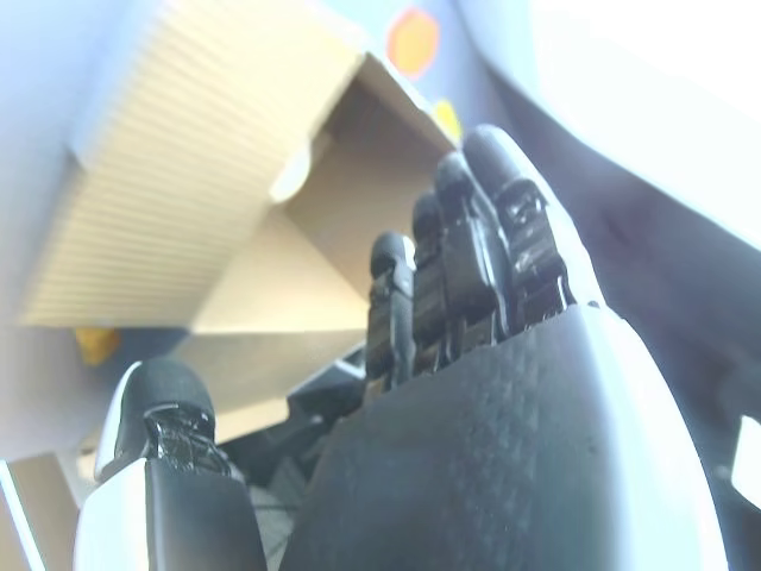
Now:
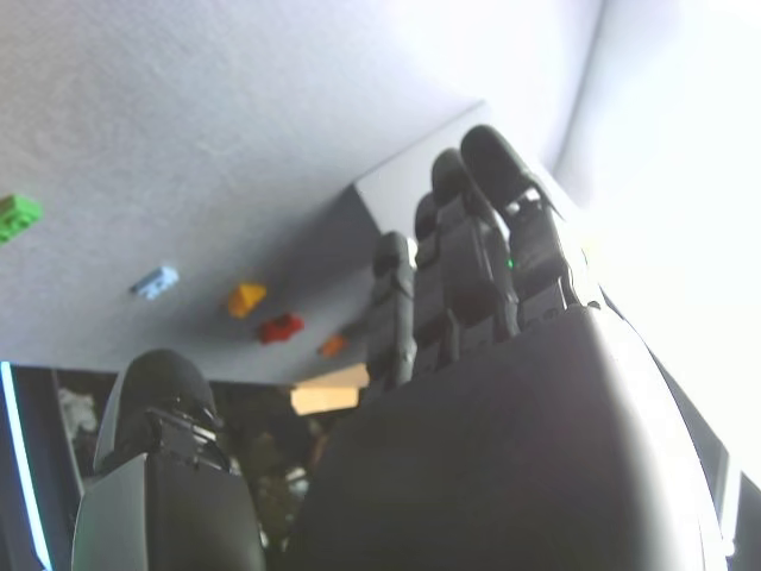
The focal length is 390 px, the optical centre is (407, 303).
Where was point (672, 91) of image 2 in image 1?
out of view
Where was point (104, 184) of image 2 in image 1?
out of view
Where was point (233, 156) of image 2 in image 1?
out of view
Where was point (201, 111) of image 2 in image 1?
out of view
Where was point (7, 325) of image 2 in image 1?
out of view
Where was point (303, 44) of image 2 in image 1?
out of view
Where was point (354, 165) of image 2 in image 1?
[41, 121]
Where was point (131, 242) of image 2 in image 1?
out of view
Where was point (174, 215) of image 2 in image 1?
out of view
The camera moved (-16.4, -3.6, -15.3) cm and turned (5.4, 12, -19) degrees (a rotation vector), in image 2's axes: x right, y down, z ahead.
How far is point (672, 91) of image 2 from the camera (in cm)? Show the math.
In image 1: out of view, so can't triangulate
Depth ≈ 33.2 cm
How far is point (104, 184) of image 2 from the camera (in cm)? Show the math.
In image 1: out of view, so can't triangulate
Depth ≈ 24.4 cm
